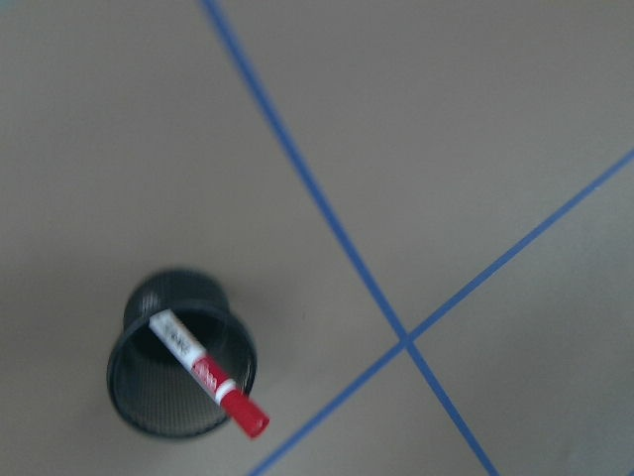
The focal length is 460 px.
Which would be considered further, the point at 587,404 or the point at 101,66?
the point at 587,404

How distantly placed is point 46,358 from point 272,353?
18.2 centimetres

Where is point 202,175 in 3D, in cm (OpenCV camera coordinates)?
(-8.8, -5.0, 35.4)

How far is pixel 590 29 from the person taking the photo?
1.378 feet

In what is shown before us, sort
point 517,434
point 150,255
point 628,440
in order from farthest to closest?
point 628,440, point 517,434, point 150,255

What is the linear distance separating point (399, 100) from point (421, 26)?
6.0 cm

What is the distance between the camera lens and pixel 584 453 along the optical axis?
0.60 metres

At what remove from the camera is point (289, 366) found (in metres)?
0.43

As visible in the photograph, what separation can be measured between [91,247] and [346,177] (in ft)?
0.68

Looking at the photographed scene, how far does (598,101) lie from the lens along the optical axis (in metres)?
0.45

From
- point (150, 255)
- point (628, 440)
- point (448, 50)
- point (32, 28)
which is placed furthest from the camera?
point (628, 440)

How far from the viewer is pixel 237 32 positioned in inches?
13.05

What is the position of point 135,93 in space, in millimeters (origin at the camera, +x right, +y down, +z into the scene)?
(-128, -103, 323)

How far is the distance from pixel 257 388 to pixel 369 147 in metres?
0.24

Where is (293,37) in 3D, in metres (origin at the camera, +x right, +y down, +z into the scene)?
(-0.018, -0.152, 0.345)

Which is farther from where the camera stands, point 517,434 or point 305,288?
point 517,434

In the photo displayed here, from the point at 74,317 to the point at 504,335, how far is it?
0.42m

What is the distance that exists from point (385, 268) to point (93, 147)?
0.26 meters

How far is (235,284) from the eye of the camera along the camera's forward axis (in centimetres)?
38.9

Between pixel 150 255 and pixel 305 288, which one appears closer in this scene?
pixel 150 255

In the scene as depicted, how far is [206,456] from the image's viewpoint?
42.5 cm

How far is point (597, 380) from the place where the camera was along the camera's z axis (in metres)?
0.56

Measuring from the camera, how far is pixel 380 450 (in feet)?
1.60
